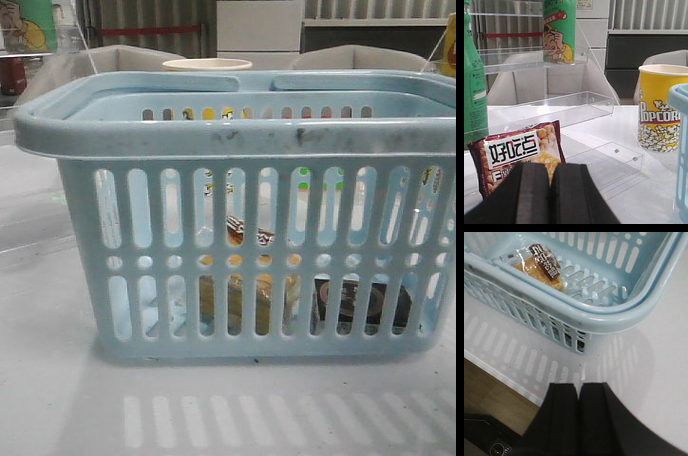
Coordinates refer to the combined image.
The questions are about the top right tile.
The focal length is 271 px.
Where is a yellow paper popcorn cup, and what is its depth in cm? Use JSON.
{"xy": [659, 105], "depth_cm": 56.3}
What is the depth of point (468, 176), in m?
0.51
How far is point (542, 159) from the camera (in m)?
0.39
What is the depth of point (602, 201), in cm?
8.9
